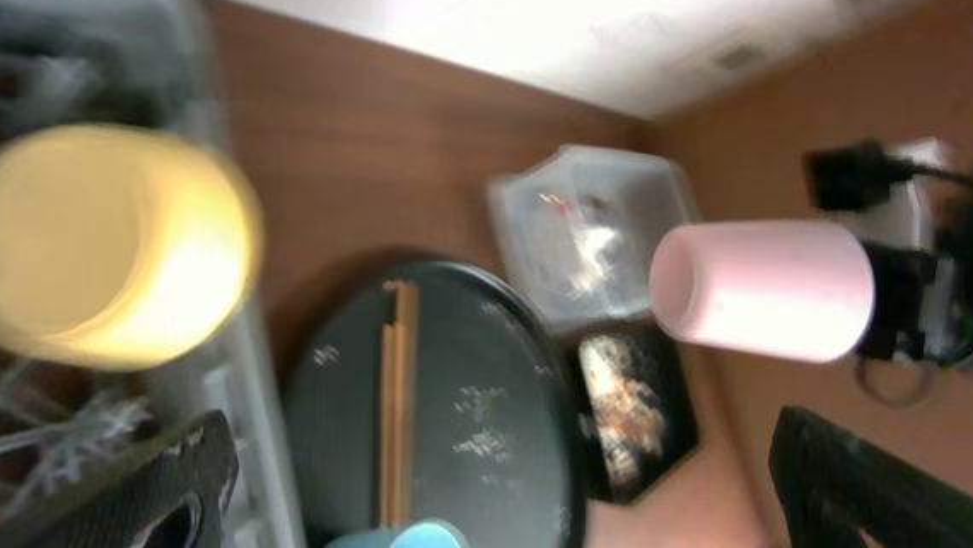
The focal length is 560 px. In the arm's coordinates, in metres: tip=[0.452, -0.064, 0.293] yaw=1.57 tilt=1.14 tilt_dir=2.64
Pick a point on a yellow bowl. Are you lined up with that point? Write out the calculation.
Yellow bowl: pixel (113, 238)
Spot straight below the gripper: (73, 485)
Error right in the picture ≈ -0.036 m (measured in the arm's xy plane; from this camera angle, the point appears right of the landing spot)
Error up in the picture ≈ 0.090 m
Picture right, in the arm's axes = (cos(yaw), sin(yaw)) = (cos(1.57), sin(1.57)) = (0.001, 1.000)
Picture up, in the arm's axes = (-sin(yaw), cos(yaw)) = (-1.000, 0.001)
Move = error right × picture right + error up × picture up = -0.036 × (0.001, 1.000) + 0.090 × (-1.000, 0.001) = (-0.090, -0.036) m
New position = tip + move = (0.452, -0.064) + (-0.090, -0.036) = (0.362, -0.100) m
Length of the move = √((-0.090)² + (-0.036)²) = 0.097 m
Lined up (within 0.02 m)? 0.097 ≥ 0.02, so no
